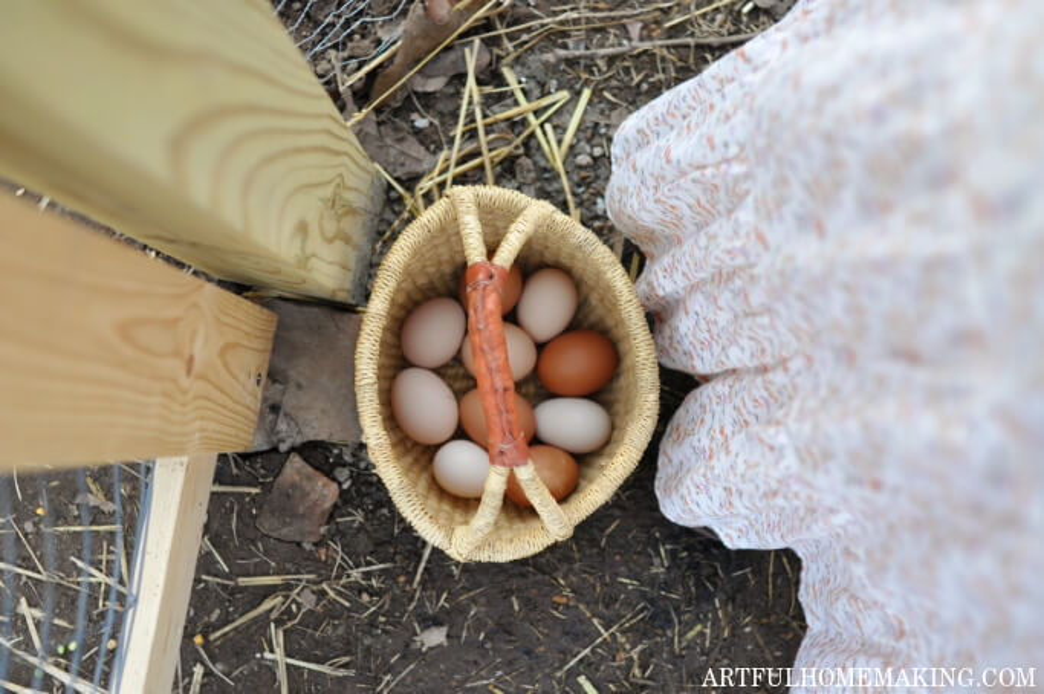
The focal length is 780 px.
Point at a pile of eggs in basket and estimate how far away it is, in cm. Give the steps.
Position in the image: (547, 361)
Edges: (398, 422), (615, 349)
Apparent span = sqrt((615 - 398)^2 + (422 - 349)^2) = 229 px
Physical span ≈ 17.2 cm
Distance = focal length * physical span / apparent span = 780 * 17.2 / 229 = 58.6 cm
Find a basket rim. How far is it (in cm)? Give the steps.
Position in the image: (373, 404)
Edges: (413, 220), (575, 523)
Apparent span = sqrt((575 - 413)^2 + (523 - 220)^2) = 344 px
Physical span ≈ 22.7 cm
Distance = focal length * physical span / apparent span = 780 * 22.7 / 344 = 51.5 cm
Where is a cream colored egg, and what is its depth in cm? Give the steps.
Position in the image: (514, 352)
Edges: (460, 353), (535, 352)
Apparent span = sqrt((535 - 460)^2 + (353 - 352)^2) = 75 px
Physical span ≈ 5.6 cm
Distance = focal length * physical span / apparent span = 780 * 5.6 / 75 = 58.2 cm
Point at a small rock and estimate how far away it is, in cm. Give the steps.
Position in the image: (297, 503)
Edges: (280, 538), (314, 470)
Apparent span = sqrt((314 - 280)^2 + (538 - 470)^2) = 76 px
Physical span ≈ 6.0 cm
Distance = focal length * physical span / apparent span = 780 * 6.0 / 76 = 61.6 cm
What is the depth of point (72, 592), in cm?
60.1
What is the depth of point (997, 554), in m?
0.317
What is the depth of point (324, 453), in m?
0.625
